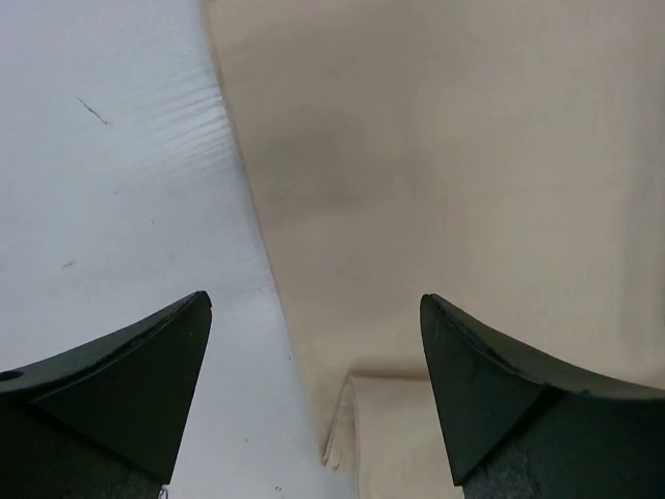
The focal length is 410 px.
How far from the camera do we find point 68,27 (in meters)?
0.185

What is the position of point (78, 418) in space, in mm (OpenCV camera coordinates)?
(-45, 29, 72)

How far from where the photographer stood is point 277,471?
28.8 cm

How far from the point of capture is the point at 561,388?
2.53 inches

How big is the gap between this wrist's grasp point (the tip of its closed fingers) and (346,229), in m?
0.086

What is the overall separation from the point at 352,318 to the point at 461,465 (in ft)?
0.480

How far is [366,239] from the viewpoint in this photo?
0.756 feet

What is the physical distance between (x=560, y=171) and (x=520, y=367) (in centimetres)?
18.1

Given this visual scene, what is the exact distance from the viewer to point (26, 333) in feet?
0.785

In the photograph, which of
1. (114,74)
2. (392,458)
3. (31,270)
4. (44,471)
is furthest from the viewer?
(392,458)

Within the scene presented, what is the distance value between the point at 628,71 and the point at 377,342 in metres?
0.198

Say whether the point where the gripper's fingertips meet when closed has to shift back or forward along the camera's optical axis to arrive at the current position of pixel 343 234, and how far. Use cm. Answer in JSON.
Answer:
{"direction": "forward", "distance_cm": 7.9}

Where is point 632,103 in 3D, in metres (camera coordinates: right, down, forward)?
(0.158, -0.079, 0.211)

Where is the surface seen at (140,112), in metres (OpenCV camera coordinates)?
(-0.094, -0.070, 0.200)

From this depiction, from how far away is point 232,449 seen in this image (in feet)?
0.916

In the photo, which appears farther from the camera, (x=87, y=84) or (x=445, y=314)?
(x=87, y=84)

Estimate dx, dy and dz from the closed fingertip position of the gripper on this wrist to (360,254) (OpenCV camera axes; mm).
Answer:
(22, -17, 84)

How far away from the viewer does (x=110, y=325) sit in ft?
0.790

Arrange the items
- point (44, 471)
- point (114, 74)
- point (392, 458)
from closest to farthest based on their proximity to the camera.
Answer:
point (44, 471) → point (114, 74) → point (392, 458)

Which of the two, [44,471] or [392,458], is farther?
[392,458]

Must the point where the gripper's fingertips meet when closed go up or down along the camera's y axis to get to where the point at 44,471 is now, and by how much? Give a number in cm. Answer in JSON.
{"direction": "down", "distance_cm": 1.8}

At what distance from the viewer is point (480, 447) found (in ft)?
0.298

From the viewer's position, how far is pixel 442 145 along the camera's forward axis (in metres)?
0.214

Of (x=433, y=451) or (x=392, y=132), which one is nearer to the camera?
(x=392, y=132)

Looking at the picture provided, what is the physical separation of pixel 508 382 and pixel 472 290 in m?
0.178

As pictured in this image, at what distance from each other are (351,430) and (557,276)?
0.167 metres

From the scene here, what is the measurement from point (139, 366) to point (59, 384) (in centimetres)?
2.6
